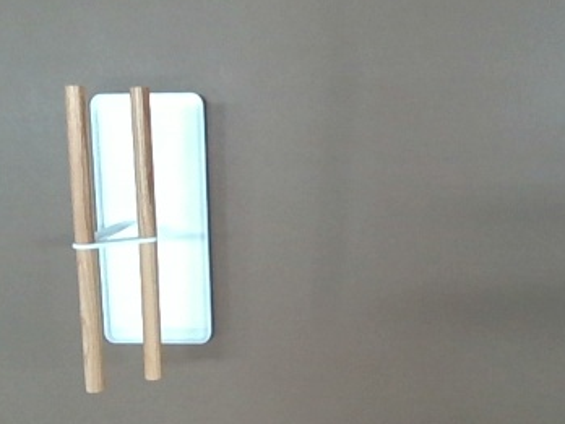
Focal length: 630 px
the rack at [140, 234] camera range: 518 millimeters.
viewer distance to the spot at [426, 155]: 581 millimeters.
depth at the spot at [278, 62]: 583 millimeters.
camera-to-spot at [414, 382] distance: 602 millimeters.
depth margin the spot at [320, 306] over the spot at [72, 99]: 128 millimeters.
straight-line distance the rack at [140, 234] to the spot at [320, 306]: 188 millimeters.
range the spot at [278, 62] to the spot at [426, 155]: 160 millimeters.
sensor-to-spot at [291, 327] distance: 606 millimeters.
